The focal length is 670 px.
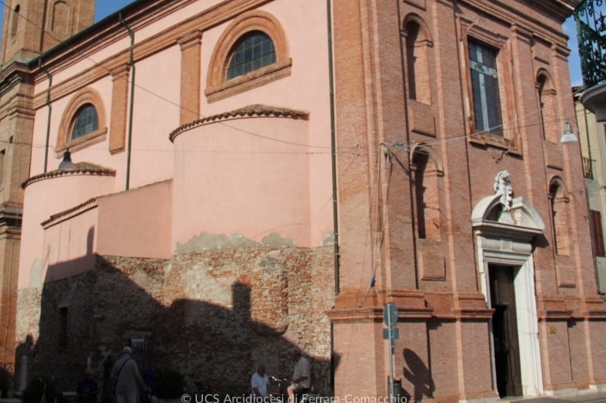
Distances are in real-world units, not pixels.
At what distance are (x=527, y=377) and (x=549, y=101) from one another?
8052mm

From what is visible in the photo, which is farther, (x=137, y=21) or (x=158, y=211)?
(x=137, y=21)

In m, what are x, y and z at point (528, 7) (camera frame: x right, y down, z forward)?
(6.50, -5.59, 19.24)

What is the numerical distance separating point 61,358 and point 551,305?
12.4m

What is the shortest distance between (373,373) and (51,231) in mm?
10937

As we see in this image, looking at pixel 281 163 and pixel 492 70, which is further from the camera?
pixel 492 70

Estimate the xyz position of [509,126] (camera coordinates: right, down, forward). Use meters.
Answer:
(5.45, -1.98, 17.66)

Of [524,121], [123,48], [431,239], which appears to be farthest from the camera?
[123,48]

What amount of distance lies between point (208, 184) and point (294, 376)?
556cm

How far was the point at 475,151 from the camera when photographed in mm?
16217

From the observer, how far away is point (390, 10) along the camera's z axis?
1487 centimetres

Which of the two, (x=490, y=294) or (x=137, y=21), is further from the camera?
(x=137, y=21)

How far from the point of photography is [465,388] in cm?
1405

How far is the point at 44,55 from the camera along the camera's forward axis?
78.1 feet

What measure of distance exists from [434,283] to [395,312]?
117 inches

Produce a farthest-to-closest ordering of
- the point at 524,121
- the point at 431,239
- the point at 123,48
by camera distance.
the point at 123,48
the point at 524,121
the point at 431,239

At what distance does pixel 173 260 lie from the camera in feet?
53.6

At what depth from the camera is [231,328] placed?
1457 cm

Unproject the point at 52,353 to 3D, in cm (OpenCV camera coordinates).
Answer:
(-648, 393, 1722)

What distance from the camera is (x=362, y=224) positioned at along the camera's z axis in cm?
1360

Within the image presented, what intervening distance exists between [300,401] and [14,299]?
14806 millimetres

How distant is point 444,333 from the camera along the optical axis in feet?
46.3

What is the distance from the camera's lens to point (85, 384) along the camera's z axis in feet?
33.8
